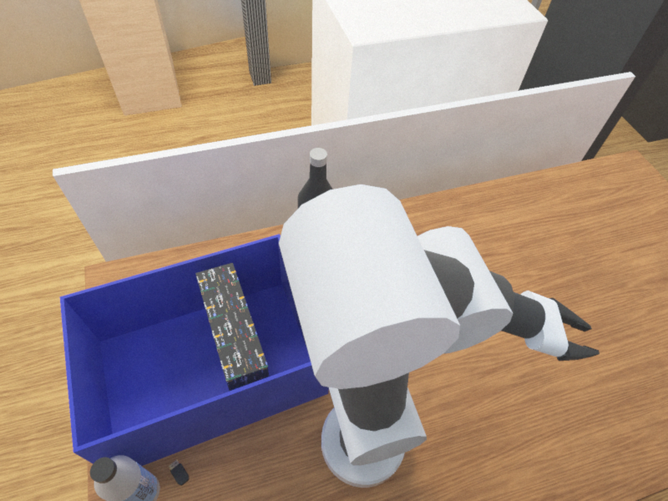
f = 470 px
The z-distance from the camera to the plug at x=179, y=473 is 78 centimeters.
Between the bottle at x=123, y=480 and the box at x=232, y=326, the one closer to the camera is the bottle.
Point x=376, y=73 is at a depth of 148 centimeters.
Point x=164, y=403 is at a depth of 85 centimeters.
